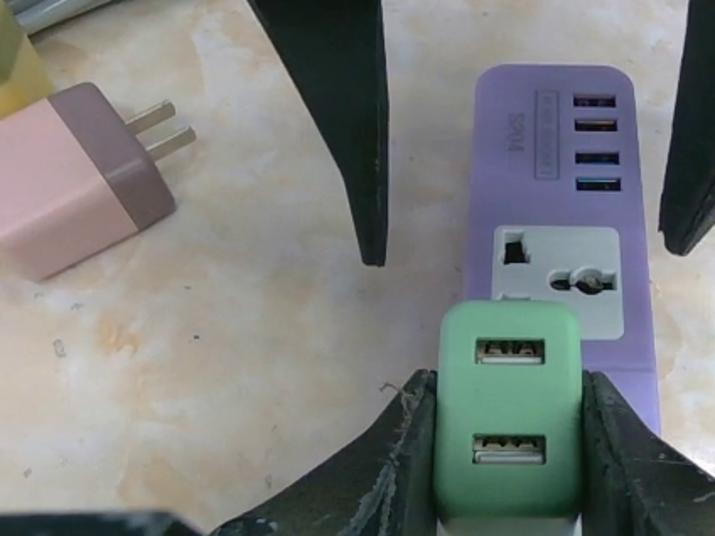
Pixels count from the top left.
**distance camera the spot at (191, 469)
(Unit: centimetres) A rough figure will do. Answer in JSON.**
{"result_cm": 20}

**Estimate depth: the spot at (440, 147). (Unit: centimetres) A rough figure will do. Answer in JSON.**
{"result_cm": 25}

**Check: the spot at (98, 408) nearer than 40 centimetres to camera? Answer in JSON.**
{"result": true}

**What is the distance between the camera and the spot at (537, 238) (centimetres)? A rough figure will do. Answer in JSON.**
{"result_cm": 19}

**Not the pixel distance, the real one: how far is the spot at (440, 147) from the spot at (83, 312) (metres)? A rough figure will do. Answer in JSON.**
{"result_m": 0.12}

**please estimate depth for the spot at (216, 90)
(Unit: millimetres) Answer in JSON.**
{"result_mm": 268}

